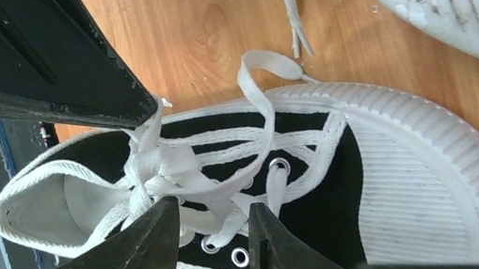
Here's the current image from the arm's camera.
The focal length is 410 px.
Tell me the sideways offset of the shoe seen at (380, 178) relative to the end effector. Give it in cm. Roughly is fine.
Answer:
right by 6 cm
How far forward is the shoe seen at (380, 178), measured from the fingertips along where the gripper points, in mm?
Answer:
approximately 6 mm
